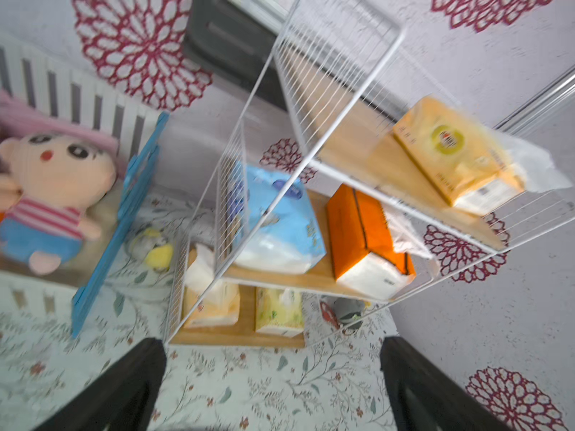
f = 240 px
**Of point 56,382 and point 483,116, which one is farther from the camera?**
point 483,116

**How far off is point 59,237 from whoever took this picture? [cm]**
30.3 centimetres

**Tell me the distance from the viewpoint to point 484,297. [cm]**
66.0 centimetres

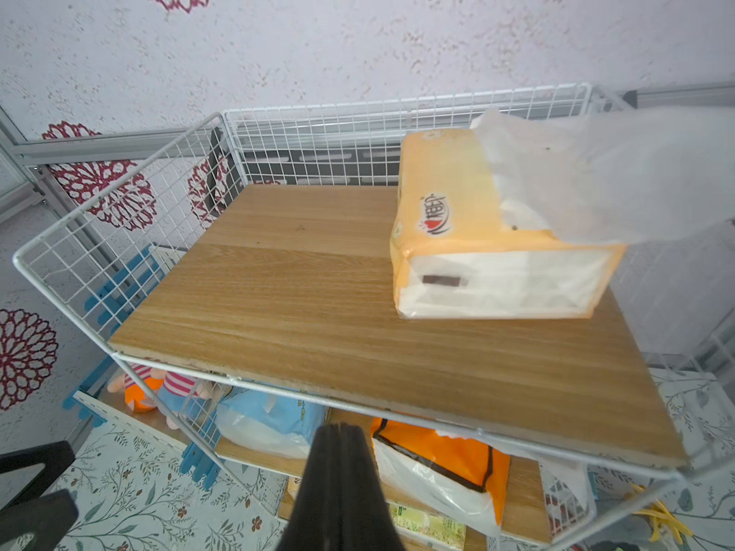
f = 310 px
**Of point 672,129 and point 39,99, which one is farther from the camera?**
point 39,99

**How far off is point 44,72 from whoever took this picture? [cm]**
40.9 centimetres

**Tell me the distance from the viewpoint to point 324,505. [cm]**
6.4 centimetres

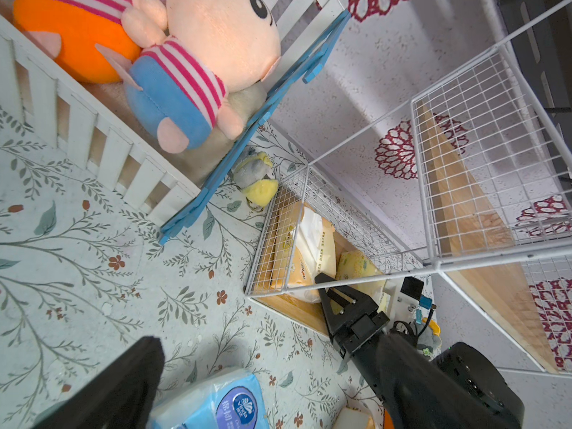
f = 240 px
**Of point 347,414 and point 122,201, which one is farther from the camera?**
point 347,414

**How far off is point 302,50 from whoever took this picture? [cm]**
33.9 centimetres

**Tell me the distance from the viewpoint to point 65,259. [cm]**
21.7 centimetres

